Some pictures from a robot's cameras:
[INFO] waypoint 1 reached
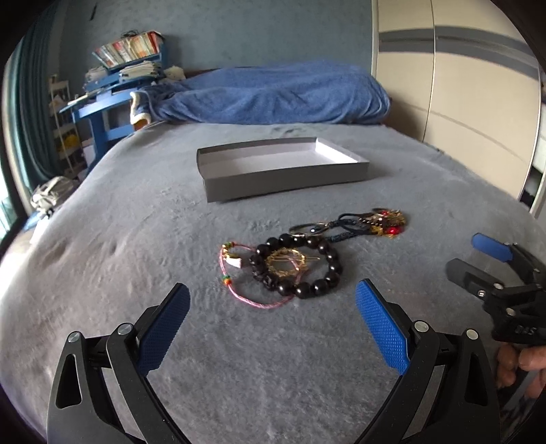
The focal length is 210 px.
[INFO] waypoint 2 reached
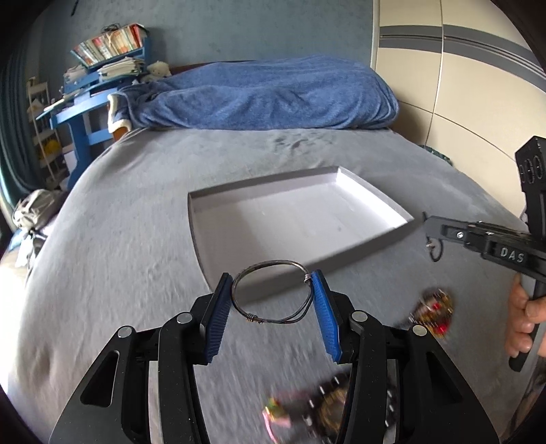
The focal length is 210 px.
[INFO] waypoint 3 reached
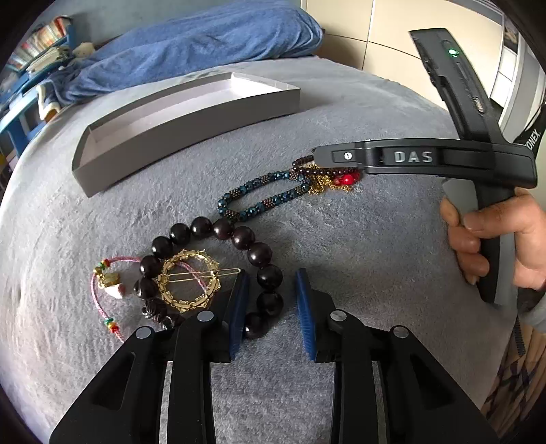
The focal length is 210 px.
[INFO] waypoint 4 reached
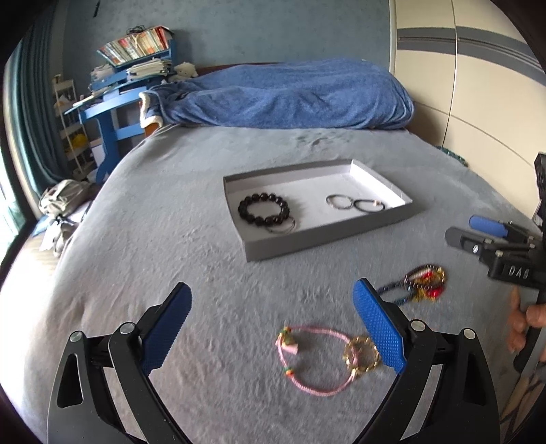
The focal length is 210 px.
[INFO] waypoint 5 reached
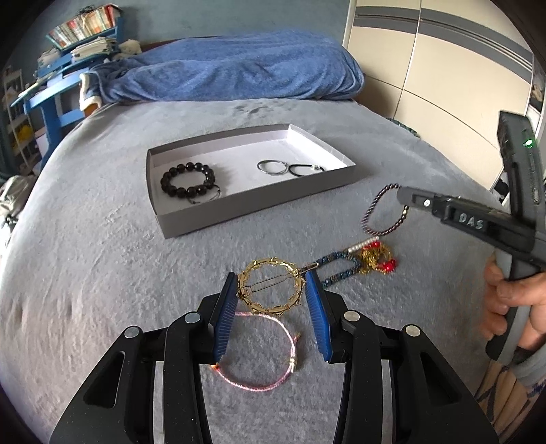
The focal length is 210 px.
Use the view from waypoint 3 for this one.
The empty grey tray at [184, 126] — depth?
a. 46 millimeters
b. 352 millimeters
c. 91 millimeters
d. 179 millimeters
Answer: d. 179 millimeters
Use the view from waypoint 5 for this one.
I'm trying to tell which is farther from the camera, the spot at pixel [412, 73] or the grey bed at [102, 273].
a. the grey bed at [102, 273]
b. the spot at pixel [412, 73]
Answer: b. the spot at pixel [412, 73]
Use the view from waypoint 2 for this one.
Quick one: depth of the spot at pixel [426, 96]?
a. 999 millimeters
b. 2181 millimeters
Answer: a. 999 millimeters
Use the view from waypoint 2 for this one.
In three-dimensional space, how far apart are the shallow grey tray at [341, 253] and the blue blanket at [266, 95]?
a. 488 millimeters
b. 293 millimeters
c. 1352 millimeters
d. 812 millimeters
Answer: d. 812 millimeters
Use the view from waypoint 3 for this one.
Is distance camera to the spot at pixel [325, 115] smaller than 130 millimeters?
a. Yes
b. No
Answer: b. No
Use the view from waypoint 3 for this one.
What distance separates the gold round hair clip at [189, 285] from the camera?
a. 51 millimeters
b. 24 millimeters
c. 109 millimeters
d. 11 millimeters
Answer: c. 109 millimeters
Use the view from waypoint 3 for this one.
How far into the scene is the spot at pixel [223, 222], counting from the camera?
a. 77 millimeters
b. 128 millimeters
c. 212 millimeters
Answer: b. 128 millimeters
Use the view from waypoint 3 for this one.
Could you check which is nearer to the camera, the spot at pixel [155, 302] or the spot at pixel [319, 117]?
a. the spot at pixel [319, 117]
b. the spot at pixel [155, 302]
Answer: b. the spot at pixel [155, 302]
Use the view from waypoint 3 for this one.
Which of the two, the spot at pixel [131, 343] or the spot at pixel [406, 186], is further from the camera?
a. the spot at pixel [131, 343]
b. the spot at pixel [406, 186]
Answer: b. the spot at pixel [406, 186]
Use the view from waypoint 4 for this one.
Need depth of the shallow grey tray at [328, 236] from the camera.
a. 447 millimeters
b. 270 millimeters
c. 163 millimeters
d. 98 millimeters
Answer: b. 270 millimeters
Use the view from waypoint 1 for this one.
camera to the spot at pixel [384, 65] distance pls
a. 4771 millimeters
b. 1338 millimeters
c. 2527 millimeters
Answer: b. 1338 millimeters
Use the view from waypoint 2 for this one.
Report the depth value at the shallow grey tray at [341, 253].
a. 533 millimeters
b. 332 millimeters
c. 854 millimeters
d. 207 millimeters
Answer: d. 207 millimeters
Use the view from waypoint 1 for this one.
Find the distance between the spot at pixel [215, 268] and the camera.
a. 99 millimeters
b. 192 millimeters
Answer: b. 192 millimeters
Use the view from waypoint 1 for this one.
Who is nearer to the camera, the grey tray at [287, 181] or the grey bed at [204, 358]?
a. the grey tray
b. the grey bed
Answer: b. the grey bed
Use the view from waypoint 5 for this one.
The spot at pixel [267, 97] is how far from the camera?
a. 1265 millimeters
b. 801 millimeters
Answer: b. 801 millimeters
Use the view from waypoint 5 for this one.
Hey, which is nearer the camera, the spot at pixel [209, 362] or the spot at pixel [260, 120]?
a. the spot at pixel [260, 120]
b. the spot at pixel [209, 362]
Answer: b. the spot at pixel [209, 362]
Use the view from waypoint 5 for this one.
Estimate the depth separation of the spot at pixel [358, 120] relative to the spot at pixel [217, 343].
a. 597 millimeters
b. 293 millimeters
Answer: a. 597 millimeters
